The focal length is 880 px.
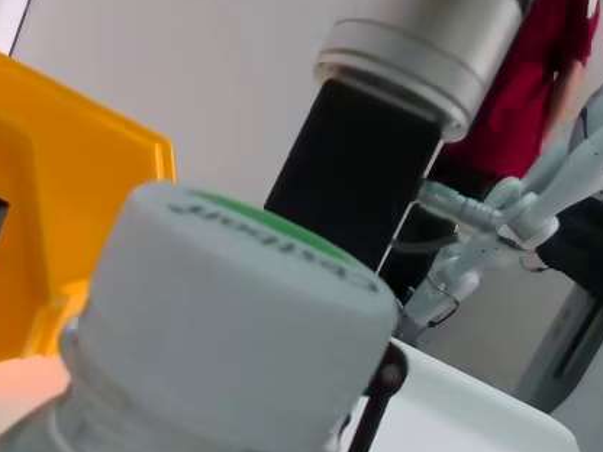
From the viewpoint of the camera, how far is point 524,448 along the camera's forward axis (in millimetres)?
651

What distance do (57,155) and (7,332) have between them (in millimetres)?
148

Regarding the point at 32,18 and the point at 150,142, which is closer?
the point at 150,142

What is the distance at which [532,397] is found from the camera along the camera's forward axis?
2046 mm

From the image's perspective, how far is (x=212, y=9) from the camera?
801 millimetres

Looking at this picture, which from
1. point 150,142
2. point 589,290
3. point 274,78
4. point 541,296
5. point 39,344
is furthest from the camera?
point 541,296

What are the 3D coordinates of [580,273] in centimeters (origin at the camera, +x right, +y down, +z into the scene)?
(59.8, 10.3, 194.2)

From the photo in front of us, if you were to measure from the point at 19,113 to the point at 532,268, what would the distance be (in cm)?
174.0

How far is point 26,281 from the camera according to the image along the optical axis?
1.191 ft

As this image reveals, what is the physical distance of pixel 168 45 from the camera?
809 mm

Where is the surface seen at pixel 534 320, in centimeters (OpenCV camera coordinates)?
(62.3, 25.7, 240.8)

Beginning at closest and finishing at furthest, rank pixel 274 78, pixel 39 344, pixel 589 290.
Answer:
1. pixel 39 344
2. pixel 274 78
3. pixel 589 290

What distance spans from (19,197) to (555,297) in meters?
2.19

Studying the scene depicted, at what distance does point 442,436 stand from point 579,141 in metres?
1.46

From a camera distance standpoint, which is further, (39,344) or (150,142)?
(150,142)

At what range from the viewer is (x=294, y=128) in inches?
32.01

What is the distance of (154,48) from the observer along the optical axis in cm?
81.1

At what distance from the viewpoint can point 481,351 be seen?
2438 mm

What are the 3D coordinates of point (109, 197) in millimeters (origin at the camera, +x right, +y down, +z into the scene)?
(-107, -16, 487)

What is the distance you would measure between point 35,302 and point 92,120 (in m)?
0.15

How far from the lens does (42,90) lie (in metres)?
0.49

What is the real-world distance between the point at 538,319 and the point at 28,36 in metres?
1.86

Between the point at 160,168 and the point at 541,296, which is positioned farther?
the point at 541,296
